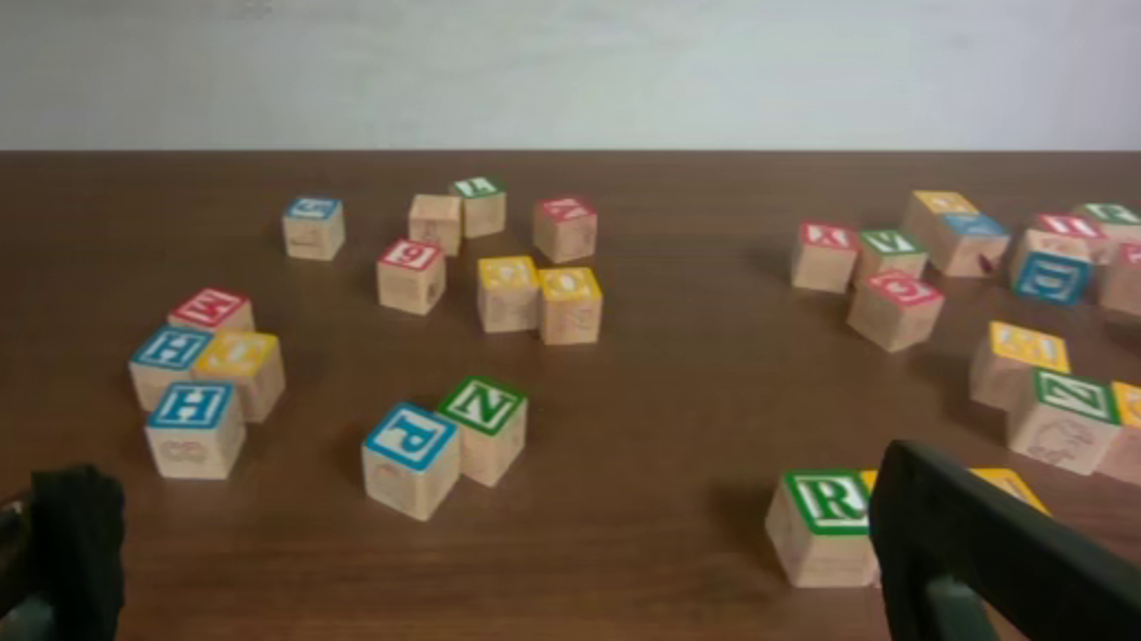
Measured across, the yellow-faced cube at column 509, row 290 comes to 32 millimetres.
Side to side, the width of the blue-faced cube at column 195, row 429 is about 41 millimetres.
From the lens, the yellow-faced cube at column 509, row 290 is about 389 millimetres away.
